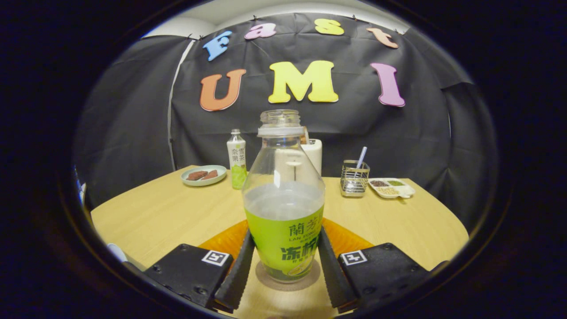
How much distance separates the camera from the spot at pixel (223, 220)?
Answer: ~11.2 inches
What depth would a depth sensor at the camera report for the spot at pixel (224, 211)?
Answer: ~12.8 inches
Depth comparison between the spot at pixel (302, 178) and the spot at pixel (219, 103): which is farther?
Answer: the spot at pixel (219, 103)
The spot at pixel (344, 144): less than 60 inches from camera? Answer yes or no.
Answer: yes
What's the distance from my viewpoint to the spot at pixel (290, 204)?
Answer: ~3.6 inches
Please tell me the depth of the spot at pixel (367, 126) as seen from the camera.
Answer: ~21.4 inches
